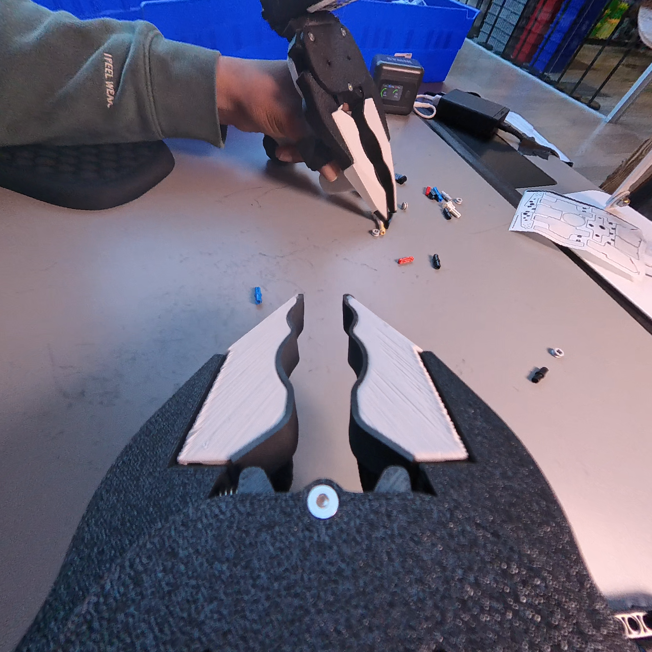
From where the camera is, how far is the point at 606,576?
14.5 centimetres

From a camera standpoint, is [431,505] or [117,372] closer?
[431,505]

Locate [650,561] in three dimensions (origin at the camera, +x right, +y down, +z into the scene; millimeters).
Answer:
(179, 130, 151)

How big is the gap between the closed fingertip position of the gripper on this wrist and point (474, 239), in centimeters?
22.3

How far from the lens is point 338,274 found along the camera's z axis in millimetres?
241

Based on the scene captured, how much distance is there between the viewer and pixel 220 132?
0.888ft

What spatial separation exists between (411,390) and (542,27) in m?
5.447

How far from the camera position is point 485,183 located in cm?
36.0

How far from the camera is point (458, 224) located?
303 mm

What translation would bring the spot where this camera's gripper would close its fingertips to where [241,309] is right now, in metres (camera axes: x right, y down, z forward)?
(-0.064, 0.002, 0.055)

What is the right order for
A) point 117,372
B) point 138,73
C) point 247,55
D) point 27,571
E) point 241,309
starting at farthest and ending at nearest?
point 247,55 → point 138,73 → point 241,309 → point 117,372 → point 27,571

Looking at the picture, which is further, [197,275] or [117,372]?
[197,275]

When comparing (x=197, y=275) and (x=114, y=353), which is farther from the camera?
(x=197, y=275)

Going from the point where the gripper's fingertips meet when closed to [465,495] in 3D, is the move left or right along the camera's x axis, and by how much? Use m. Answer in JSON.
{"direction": "right", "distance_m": 0.029}

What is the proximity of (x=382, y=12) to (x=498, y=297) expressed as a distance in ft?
1.603

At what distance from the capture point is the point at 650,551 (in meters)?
0.153

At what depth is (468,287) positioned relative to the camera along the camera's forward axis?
25.2 cm

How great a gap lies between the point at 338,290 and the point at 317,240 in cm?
6.3

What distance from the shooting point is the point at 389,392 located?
8.0 centimetres

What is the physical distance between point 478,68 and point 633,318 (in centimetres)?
446.0

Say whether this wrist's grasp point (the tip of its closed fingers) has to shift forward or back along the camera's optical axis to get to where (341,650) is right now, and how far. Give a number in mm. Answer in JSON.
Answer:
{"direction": "back", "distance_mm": 116}

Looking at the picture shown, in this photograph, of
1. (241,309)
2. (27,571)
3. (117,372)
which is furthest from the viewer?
(241,309)

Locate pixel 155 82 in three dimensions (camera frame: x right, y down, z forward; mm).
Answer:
(-148, -212, 238)

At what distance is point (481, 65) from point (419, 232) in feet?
15.221

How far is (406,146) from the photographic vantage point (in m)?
0.391

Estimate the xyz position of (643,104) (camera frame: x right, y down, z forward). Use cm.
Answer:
(361.8, -252.5, 312.2)
